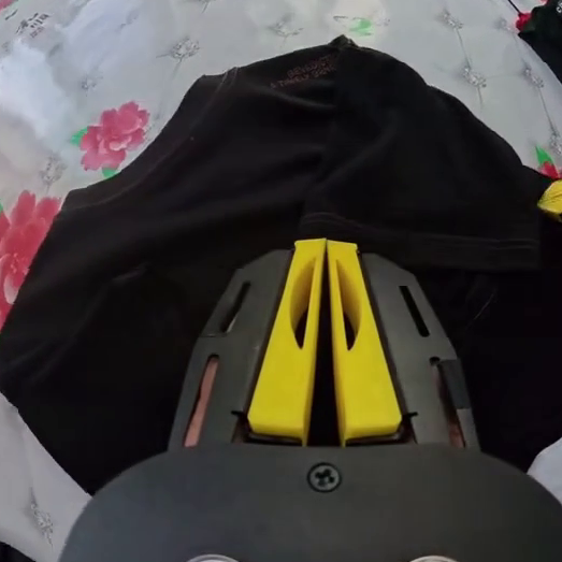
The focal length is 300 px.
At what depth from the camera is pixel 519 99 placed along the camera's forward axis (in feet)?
0.823

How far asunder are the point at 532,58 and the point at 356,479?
1.824ft

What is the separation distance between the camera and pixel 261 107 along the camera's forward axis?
0.242m

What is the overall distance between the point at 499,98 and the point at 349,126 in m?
0.212

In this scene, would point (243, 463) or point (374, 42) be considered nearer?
point (243, 463)

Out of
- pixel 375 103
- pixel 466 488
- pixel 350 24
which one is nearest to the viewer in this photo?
pixel 466 488

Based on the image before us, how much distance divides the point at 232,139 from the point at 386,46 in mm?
223

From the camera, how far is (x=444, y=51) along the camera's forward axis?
266 millimetres

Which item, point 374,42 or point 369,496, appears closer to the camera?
point 369,496

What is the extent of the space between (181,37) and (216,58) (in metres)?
0.073

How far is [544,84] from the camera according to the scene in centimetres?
25.5

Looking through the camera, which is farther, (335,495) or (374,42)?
(374,42)

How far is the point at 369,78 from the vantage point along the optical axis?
0.763ft

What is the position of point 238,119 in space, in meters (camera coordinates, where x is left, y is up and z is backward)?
(0.042, 0.139, -0.240)

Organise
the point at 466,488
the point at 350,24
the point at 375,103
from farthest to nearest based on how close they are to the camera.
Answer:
1. the point at 350,24
2. the point at 375,103
3. the point at 466,488

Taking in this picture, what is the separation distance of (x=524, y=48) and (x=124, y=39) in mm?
588

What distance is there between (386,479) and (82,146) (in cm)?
36.4

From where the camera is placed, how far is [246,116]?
0.790 feet

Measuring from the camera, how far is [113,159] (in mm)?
262

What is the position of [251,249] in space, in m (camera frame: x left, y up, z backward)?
(0.022, 0.023, -0.221)

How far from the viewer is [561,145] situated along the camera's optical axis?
239 mm

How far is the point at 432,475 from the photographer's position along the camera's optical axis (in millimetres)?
46

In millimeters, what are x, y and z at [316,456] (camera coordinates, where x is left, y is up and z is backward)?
(-6, -34, -53)
